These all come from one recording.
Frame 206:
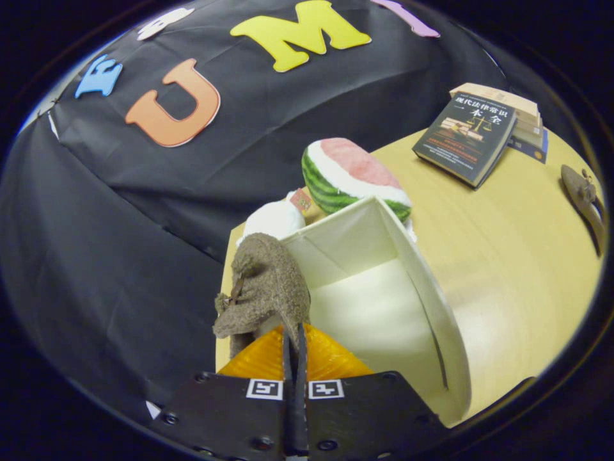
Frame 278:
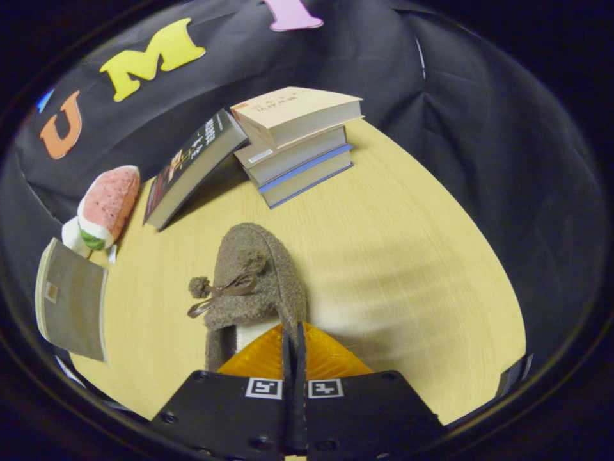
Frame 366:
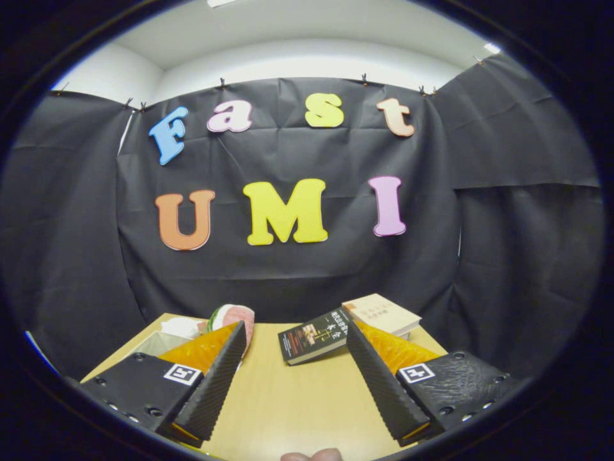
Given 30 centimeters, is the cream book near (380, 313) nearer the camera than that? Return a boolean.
False
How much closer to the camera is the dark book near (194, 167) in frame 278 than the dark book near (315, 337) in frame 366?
28.8 centimeters.
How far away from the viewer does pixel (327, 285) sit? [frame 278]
Approximately 21.2 centimeters.
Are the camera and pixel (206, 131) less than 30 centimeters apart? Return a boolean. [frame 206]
False
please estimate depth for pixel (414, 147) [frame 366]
Approximately 89.1 centimeters.
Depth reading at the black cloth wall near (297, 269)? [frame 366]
Approximately 90.0 centimeters.
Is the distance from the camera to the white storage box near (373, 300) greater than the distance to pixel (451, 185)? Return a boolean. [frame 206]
False
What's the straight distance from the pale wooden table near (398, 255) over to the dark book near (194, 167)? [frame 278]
Approximately 31.9 centimeters.
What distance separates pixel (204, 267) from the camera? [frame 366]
Approximately 87.9 centimeters.
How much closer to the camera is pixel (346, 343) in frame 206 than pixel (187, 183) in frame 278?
4.1 centimeters.
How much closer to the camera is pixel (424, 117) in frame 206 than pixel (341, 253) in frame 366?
35.4 centimeters.
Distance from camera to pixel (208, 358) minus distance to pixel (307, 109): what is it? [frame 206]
Approximately 10.5 centimeters.
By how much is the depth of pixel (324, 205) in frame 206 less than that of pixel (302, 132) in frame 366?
48.4 centimeters.
